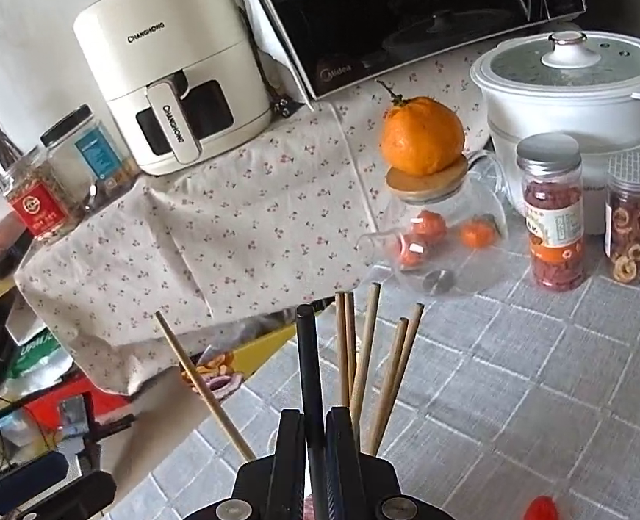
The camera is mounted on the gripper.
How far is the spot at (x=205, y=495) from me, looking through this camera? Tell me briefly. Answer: About 37.4cm.
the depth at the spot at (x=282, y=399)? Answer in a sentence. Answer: It's roughly 43.4cm from the lens.
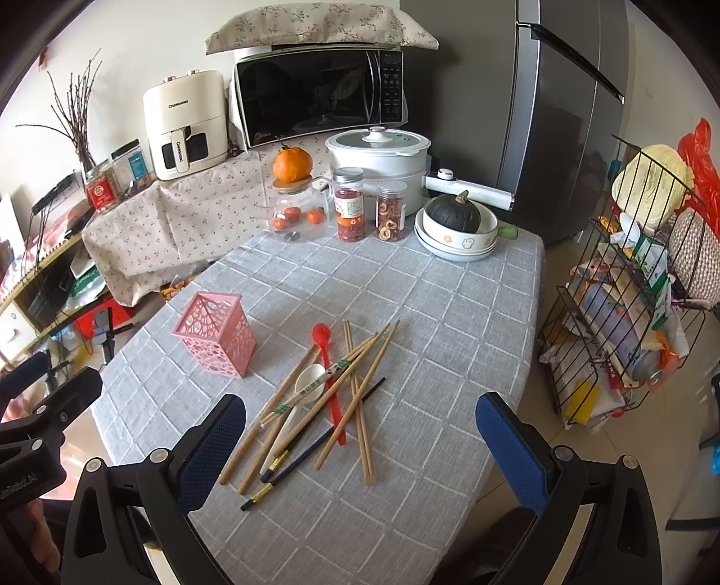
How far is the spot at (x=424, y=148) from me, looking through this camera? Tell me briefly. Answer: About 47.9cm.
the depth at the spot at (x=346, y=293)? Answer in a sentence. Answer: It's roughly 46.0cm from the lens.
